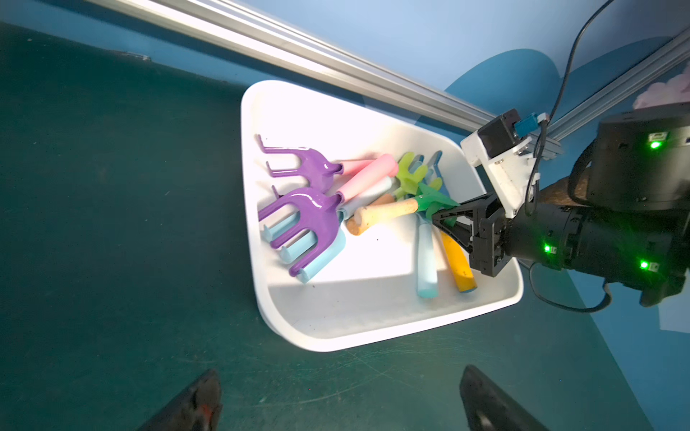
what depth is pixel column 184, row 103 at
259 millimeters
Give me the range from the camera to pixel column 125, row 357.
165 millimeters
In three-dimensional space, how far apart are pixel column 125, row 357 and pixel column 430, row 199?
342 millimeters
Now find how far pixel column 483, row 78 is from pixel column 230, row 166.
443 millimeters
